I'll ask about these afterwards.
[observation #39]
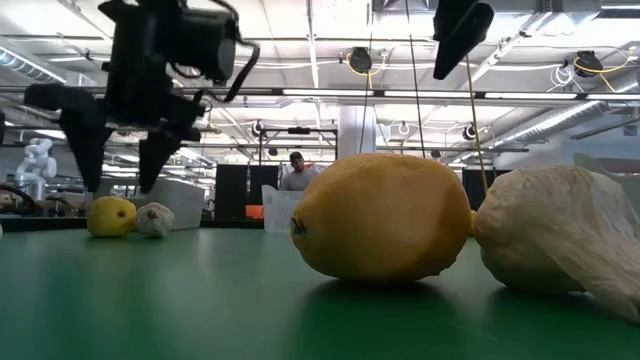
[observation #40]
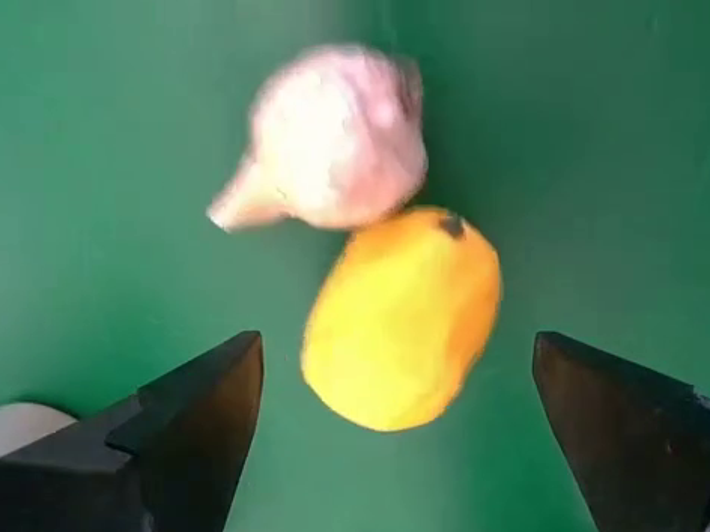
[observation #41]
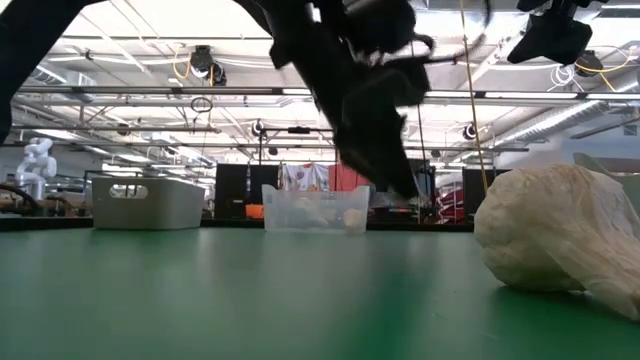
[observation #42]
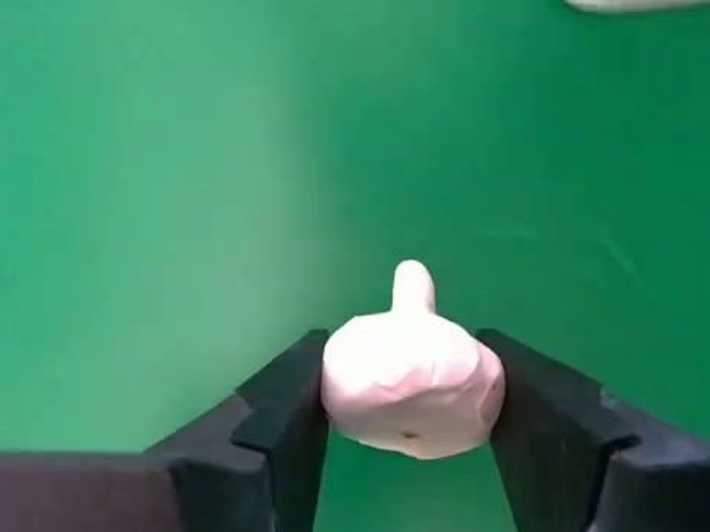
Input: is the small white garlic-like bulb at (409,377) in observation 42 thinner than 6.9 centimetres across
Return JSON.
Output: {"result": true}
